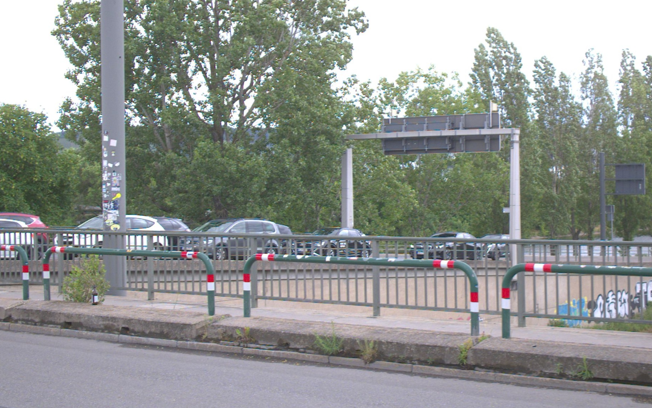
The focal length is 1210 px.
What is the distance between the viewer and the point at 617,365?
1011 cm

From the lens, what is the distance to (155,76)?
211 feet

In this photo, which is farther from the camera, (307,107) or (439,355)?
(307,107)

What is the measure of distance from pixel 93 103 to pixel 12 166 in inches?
714

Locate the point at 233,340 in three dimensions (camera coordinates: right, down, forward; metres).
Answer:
(-0.99, 1.44, 12.88)

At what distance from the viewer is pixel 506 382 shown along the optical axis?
10625 mm

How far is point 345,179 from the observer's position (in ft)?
252

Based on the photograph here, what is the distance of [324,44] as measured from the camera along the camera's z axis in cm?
6196

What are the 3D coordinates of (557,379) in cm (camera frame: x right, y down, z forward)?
(198, 150, 1040)

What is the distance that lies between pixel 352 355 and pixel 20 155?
139 ft

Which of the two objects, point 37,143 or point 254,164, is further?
point 254,164

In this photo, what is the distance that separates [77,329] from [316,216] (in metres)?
60.6

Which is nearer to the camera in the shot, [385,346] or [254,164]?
[385,346]

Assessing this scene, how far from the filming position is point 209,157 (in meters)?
60.5

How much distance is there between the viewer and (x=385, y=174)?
7571cm

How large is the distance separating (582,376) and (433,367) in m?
1.47

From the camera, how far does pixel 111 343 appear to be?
1402 centimetres

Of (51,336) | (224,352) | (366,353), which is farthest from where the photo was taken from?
(51,336)

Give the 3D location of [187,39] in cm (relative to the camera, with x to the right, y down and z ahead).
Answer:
(-688, -814, 6021)

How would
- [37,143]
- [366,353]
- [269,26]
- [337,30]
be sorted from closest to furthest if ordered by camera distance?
[366,353] < [37,143] < [269,26] < [337,30]

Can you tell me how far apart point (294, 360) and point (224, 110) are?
51717mm

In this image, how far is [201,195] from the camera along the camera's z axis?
2602 inches

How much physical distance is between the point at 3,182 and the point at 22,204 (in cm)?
131
